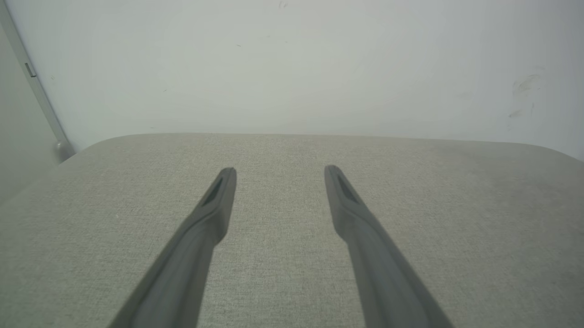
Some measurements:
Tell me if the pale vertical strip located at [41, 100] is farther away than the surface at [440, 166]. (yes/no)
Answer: yes
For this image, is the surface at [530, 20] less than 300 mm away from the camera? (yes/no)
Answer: no
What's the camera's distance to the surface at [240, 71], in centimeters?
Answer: The z-distance from the camera to the surface at [240, 71] is 59.2 cm.
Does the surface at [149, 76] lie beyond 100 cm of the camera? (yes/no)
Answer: no
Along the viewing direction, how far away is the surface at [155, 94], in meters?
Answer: The surface at [155, 94] lies at roughly 0.616 m from the camera.
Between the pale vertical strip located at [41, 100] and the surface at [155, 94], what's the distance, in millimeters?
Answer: A string stretched from the pale vertical strip located at [41, 100] to the surface at [155, 94] would measure 331 mm.
